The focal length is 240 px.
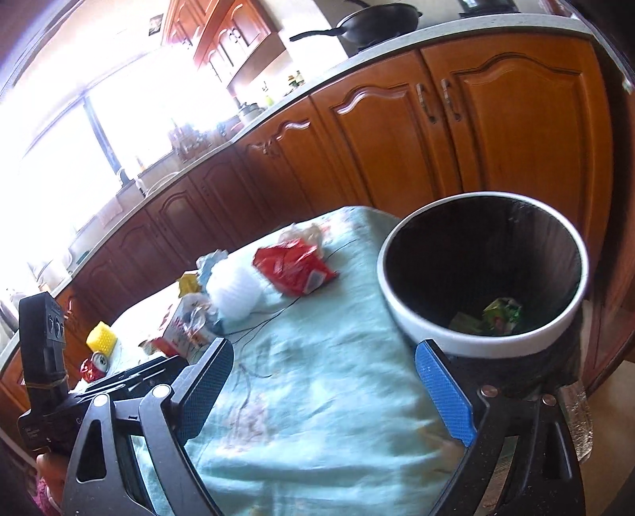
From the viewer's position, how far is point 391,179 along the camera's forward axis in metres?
0.755

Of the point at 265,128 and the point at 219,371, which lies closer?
the point at 219,371

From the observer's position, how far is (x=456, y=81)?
0.367m

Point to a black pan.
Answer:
(373, 24)

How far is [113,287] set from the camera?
3.826ft

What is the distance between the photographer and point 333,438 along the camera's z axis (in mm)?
130

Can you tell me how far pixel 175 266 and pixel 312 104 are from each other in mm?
1260

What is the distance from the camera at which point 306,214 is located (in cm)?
135.0

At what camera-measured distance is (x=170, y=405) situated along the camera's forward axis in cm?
6.3

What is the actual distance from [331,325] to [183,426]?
6.30 inches

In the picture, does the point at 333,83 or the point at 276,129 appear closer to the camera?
the point at 333,83

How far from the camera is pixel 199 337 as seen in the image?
0.825ft

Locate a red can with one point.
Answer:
[93,366]

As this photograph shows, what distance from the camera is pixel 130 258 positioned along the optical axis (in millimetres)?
1206

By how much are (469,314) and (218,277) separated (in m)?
0.335

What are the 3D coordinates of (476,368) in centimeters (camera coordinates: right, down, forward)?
(10.0, 6.2, 12.7)

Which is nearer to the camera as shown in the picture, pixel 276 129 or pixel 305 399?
pixel 305 399

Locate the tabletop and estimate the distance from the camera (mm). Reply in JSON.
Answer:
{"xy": [317, 397], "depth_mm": 161}

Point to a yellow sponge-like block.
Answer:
(101,337)

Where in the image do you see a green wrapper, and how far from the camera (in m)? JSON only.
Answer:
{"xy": [502, 313], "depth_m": 0.250}

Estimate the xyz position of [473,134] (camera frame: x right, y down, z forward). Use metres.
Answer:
(0.367, -0.333, 0.440)

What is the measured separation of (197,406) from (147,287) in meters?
1.653
